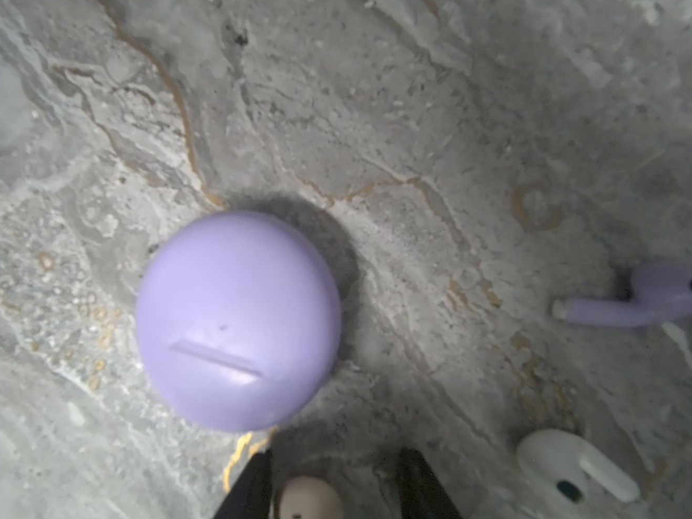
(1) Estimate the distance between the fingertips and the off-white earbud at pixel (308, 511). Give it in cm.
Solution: Approx. 1.0 cm.
